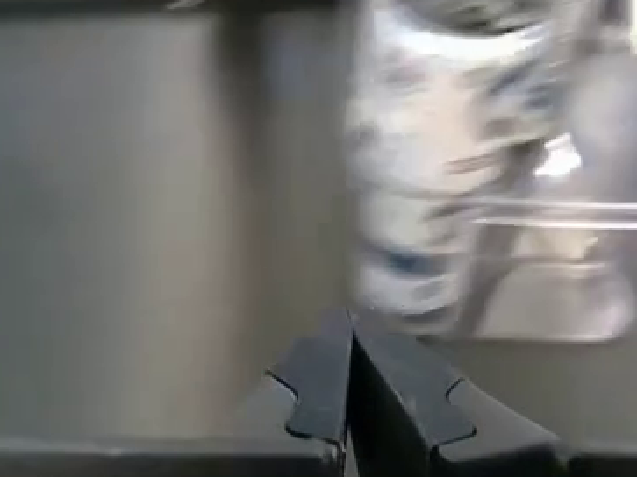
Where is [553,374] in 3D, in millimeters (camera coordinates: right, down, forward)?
(116, 67, 286)

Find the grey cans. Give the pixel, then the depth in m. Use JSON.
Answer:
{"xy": [439, 144], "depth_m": 0.225}

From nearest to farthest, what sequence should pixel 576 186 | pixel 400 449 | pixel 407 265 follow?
pixel 400 449
pixel 407 265
pixel 576 186

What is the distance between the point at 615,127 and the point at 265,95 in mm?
265

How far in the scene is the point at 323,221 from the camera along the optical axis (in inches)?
13.89

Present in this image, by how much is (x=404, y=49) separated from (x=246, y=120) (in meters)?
0.232

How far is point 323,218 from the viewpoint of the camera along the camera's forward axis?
35.5 centimetres

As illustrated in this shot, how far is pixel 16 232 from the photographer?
33.9cm

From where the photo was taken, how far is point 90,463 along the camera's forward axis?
0.112ft

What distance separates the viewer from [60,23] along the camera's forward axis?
522 millimetres

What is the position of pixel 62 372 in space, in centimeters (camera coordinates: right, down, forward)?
(-12.7, 6.7, 27.6)

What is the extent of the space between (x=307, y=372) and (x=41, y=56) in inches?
19.71

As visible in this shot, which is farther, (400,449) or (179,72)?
(179,72)

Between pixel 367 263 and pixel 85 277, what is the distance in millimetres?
159

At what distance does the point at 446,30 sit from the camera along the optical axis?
20.5cm

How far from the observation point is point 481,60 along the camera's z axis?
8.02 inches

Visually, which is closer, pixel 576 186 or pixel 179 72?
pixel 576 186

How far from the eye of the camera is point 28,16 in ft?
1.737
